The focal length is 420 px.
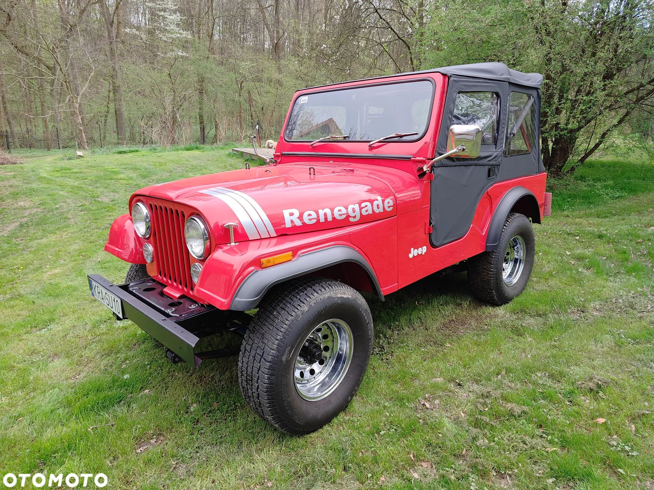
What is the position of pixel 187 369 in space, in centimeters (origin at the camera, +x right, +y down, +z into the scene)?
(-105, 94, 316)

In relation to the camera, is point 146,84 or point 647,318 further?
point 146,84

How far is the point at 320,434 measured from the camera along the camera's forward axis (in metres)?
2.48

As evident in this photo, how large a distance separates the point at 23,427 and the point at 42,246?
4.47 meters

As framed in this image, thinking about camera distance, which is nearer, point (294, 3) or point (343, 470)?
point (343, 470)

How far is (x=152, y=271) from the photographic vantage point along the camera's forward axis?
2.81 metres

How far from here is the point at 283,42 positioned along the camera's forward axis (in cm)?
2241

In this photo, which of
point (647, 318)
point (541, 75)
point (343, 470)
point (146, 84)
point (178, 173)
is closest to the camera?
point (343, 470)

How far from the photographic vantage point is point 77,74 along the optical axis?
1571 cm

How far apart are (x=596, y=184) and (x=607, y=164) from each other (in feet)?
9.33

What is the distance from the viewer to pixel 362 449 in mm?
2354

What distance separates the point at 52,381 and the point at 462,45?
8.24 meters

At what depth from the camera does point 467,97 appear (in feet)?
10.9

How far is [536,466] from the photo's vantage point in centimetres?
221

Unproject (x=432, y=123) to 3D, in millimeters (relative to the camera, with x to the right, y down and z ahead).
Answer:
(760, -875, 3031)

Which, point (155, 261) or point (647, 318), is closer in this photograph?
point (155, 261)

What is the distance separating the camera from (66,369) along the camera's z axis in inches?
126

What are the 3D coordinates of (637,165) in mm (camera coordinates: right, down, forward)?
(8176, -2106, 11047)

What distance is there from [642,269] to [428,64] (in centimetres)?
618

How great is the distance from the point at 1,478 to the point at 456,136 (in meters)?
3.21

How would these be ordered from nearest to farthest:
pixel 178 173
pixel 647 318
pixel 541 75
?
pixel 647 318 < pixel 541 75 < pixel 178 173

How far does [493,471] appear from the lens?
7.20ft

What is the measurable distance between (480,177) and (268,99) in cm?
1944
